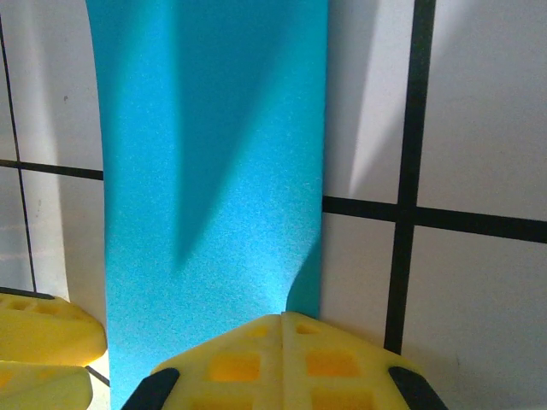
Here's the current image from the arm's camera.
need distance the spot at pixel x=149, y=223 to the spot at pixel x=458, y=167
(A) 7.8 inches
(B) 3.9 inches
(B)
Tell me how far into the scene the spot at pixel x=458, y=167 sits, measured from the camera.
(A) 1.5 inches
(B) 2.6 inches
(B)
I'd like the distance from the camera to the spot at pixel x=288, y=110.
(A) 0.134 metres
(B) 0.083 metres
(B)
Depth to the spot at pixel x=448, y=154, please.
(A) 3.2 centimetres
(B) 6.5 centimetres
(B)
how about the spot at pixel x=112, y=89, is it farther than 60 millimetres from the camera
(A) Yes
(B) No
(A)
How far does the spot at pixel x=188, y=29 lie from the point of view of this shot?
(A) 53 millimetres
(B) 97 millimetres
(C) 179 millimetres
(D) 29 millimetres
(B)
